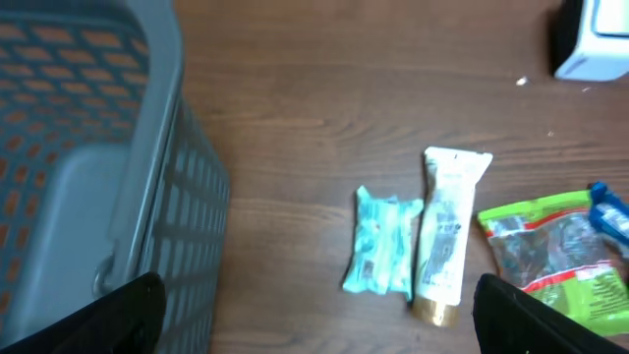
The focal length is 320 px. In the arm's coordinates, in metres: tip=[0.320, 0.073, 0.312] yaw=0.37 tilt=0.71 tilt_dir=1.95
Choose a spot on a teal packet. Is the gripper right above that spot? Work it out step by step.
Teal packet: pixel (378, 274)
Where the gripper would land: (317, 269)
Error right in the image: about 0.073 m
Error up in the image: about -0.006 m
Image right, in the arm's axes = (cos(yaw), sin(yaw)) = (cos(0.37), sin(0.37)) = (0.932, 0.362)
Image up, in the arm's axes = (-sin(yaw), cos(yaw)) = (-0.362, 0.932)
Move = error right * image right + error up * image up = 0.073 * (0.932, 0.362) + (-0.006) * (-0.362, 0.932) = (0.070, 0.021) m
Goal = tip + move = (0.320, 0.073) + (0.070, 0.021) = (0.390, 0.094) m
Length of the move = sqrt(0.070^2 + 0.021^2) = 0.073 m
Lined up (within 0.02 m)? 0.073 >= 0.02, so no
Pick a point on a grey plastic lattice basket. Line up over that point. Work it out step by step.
Grey plastic lattice basket: pixel (92, 98)
Where the gripper would land: (317, 269)
Error right in the image: about -0.212 m
Error up in the image: about 0.155 m
Image right, in the arm's axes = (cos(yaw), sin(yaw)) = (cos(0.37), sin(0.37)) = (0.932, 0.362)
Image up, in the arm's axes = (-sin(yaw), cos(yaw)) = (-0.362, 0.932)
Move = error right * image right + error up * image up = -0.212 * (0.932, 0.362) + 0.155 * (-0.362, 0.932) = (-0.254, 0.068) m
Goal = tip + move = (0.320, 0.073) + (-0.254, 0.068) = (0.066, 0.141) m
Length of the move = sqrt((-0.254)^2 + 0.068^2) = 0.263 m
Lined up before moving (within 0.02 m)? 0.263 >= 0.02, so no
